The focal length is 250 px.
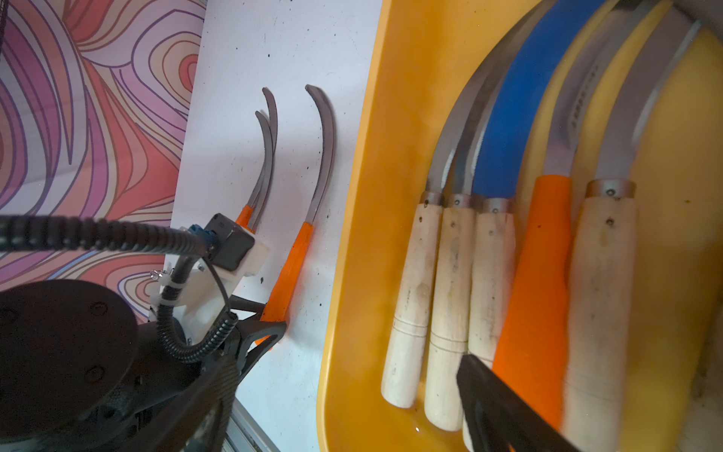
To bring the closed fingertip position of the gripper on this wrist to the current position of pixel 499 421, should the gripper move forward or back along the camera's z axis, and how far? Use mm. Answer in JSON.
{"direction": "back", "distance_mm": 25}

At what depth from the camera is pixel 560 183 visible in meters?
0.14

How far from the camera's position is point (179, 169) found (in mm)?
603

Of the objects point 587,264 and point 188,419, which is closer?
point 188,419

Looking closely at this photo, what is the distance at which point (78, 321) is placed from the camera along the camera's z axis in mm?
122

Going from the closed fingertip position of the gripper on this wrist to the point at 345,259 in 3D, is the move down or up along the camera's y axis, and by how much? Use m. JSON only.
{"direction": "up", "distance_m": 0.030}

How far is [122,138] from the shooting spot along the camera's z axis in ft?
1.78

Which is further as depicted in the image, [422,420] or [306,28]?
[306,28]

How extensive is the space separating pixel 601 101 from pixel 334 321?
0.20m

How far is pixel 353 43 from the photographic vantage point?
0.28 m

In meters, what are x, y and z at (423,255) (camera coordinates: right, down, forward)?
(0.051, 0.019, 0.176)

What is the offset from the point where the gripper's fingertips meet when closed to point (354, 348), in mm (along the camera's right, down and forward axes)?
(2, 28, 78)

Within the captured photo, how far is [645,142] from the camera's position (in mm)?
131

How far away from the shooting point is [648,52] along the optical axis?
0.418ft

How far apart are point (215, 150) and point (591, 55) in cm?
52.2

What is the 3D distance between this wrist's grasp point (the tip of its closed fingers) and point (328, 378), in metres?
0.08

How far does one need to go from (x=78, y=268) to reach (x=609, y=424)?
2.566 feet

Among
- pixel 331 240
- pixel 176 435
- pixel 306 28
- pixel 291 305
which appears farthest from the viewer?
pixel 306 28

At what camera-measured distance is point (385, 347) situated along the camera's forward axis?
0.19 m

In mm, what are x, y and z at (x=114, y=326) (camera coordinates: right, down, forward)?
(-122, 48, 130)

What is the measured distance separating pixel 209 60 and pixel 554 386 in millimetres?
736

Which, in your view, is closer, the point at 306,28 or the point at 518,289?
the point at 518,289

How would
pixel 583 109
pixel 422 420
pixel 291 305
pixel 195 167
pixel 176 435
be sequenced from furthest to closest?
pixel 195 167
pixel 291 305
pixel 422 420
pixel 583 109
pixel 176 435

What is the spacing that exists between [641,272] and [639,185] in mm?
41

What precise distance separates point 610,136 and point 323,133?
0.24m

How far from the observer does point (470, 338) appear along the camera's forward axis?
152mm

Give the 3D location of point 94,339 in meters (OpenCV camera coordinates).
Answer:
(-0.125, 0.052, 0.123)
